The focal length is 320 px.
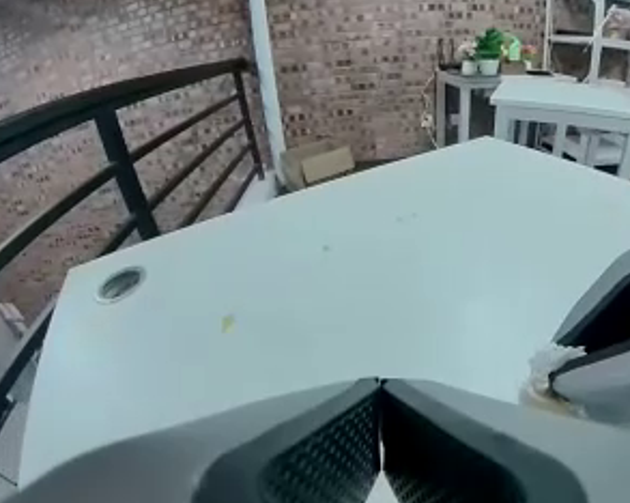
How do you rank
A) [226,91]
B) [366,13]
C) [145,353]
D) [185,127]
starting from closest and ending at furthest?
[145,353] < [185,127] < [366,13] < [226,91]

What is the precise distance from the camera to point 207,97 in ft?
7.437

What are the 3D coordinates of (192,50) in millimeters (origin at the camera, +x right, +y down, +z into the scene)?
(-925, -1399, 2078)

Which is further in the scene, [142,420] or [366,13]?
[366,13]

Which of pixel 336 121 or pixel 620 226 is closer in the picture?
pixel 620 226

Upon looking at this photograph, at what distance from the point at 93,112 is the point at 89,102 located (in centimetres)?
3.5

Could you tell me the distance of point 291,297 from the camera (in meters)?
0.304

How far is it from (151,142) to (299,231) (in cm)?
96.6

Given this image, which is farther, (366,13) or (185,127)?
(366,13)

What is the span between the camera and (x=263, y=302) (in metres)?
0.306

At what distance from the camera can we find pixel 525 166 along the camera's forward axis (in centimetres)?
45.3

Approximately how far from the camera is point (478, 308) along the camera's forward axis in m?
0.246

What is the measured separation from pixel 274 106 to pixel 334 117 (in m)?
0.450

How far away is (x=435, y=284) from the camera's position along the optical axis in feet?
0.916

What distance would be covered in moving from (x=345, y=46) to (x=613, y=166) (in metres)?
2.228

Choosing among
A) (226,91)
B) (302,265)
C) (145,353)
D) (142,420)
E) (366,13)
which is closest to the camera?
(142,420)

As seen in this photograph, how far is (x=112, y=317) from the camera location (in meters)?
0.324

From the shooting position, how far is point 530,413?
6.4cm

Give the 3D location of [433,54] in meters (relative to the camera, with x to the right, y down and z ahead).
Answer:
(0.798, -1.405, 1.966)

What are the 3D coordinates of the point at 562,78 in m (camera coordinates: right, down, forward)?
(1.407, -1.012, 1.395)

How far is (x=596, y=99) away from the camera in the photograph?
85.4 centimetres

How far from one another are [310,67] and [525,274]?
226.8 cm

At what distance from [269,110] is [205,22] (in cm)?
79.2
